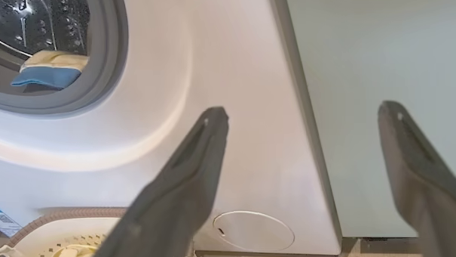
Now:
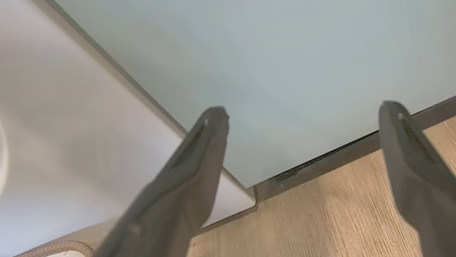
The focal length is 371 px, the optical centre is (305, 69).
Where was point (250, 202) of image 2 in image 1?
[336, 250]
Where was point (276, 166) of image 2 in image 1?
[380, 228]
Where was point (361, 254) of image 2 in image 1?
out of view
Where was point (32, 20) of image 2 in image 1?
[263, 26]
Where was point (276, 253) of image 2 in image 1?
out of view
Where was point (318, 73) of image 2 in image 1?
out of view
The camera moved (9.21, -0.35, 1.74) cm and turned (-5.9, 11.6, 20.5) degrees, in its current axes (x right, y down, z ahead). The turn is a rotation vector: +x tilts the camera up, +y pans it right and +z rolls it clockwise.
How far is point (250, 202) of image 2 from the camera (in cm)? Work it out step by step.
Match in image 1: (336, 250)
Lens distortion: small
Without the rotation = (336, 250) rotated by (5.9, -11.6, -20.5) degrees = (314, 196)
Parallax in x = 314 - 250 = 64 px
Pixels from centre = 314 - 305 = 9 px
Depth = (focal length * move right - pixels from centre * move ahead) / parallax = (371 * 9.21 - 9 * 1.74) / 64 = (3416.91 - 15.66) / 64 = 3401.25 / 64 = 53.1 cm
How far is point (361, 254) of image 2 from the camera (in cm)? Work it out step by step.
Match in image 1: out of view, so can't triangulate
Estimated depth ~ 47.5 cm
